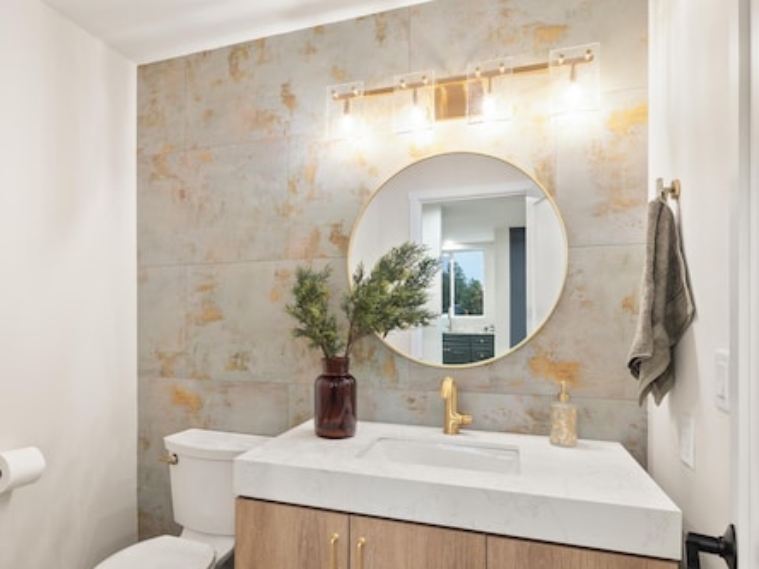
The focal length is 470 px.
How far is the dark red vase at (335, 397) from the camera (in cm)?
165.2
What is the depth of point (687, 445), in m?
1.168
